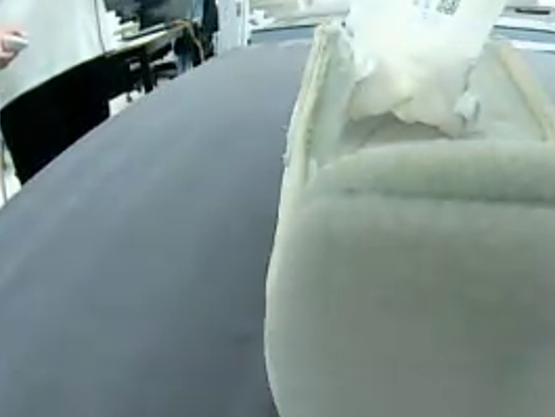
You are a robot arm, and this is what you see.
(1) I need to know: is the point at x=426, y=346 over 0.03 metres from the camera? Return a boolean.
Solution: true
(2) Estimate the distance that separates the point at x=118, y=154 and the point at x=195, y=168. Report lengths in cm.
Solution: Around 13.9 centimetres.
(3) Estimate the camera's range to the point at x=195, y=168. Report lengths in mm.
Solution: It's about 359 millimetres away.
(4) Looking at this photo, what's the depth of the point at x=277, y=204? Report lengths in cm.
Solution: Approximately 28.0 centimetres.
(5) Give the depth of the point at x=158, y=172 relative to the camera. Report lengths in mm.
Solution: Looks like 372 millimetres.
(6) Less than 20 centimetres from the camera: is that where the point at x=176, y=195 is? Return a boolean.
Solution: false
